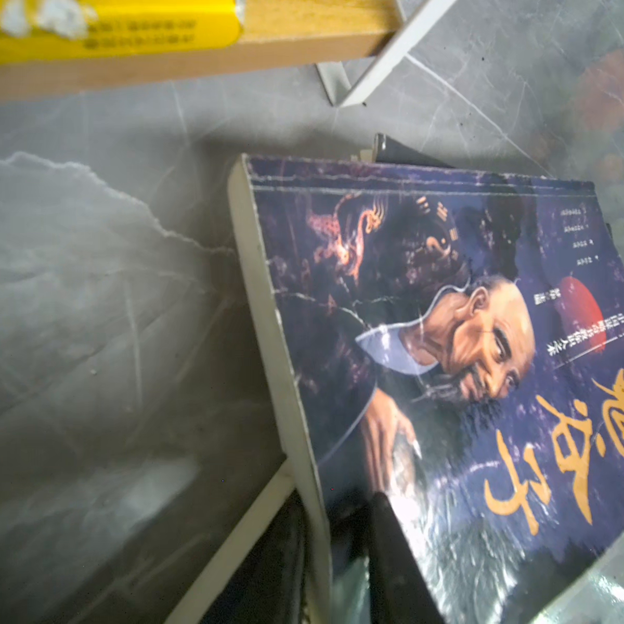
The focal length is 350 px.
For the arm to point straight at the yellow label, its up/down shift in the gripper's own frame is 10 cm up.
Compared with the fingertips, the book located at (469, 388) sits off to the side by 4 cm right.
In the gripper's forward direction, the gap from the tips to the yellow label measures 2 cm.
The gripper's remaining advance to be level with the book located at (469, 388) is 3 cm.
The lateral move that lines the hand up with the yellow label is 6 cm left.
